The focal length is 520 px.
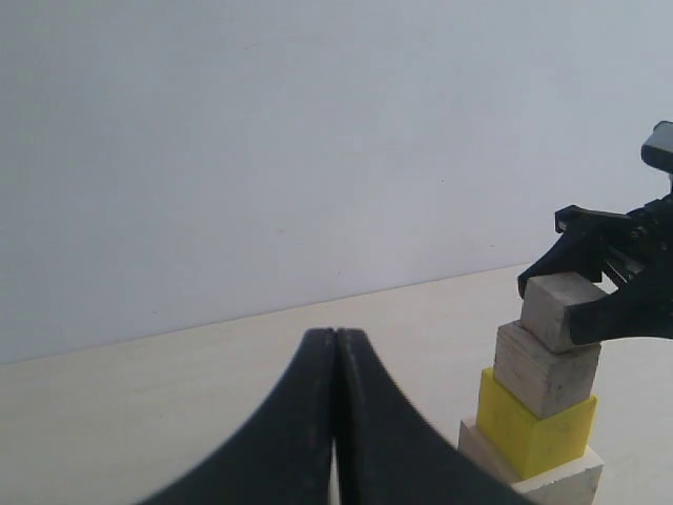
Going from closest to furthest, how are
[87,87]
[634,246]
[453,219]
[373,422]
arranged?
[373,422]
[634,246]
[87,87]
[453,219]

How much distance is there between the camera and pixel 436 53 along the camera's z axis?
642 mm

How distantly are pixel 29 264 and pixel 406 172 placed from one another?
0.476 m

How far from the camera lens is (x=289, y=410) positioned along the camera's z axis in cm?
8.1

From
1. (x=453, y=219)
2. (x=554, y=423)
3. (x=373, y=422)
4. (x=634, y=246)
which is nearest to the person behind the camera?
(x=373, y=422)

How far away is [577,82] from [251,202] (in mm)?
474

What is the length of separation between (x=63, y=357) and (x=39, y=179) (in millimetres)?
234

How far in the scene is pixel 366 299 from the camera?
0.759 metres

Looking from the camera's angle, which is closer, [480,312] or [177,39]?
[177,39]

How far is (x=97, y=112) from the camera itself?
0.561m

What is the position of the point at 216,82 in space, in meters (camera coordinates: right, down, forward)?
(-0.132, -0.164, 0.583)

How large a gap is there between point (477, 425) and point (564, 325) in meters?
0.144

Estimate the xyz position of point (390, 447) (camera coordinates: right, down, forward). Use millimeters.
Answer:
(8, 30, 71)

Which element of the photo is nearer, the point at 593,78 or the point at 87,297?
the point at 87,297

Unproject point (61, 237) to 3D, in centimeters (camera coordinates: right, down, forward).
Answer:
(-31.6, 0.9, 60.6)

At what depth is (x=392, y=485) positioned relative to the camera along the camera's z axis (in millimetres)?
62

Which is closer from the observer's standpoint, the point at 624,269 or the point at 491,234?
the point at 624,269

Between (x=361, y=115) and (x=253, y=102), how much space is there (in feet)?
0.442

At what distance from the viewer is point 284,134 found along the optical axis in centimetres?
63.0

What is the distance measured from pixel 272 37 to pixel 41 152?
0.916ft

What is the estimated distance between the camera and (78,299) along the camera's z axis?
2.115ft

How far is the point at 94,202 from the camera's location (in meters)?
0.600

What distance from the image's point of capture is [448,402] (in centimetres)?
57.7
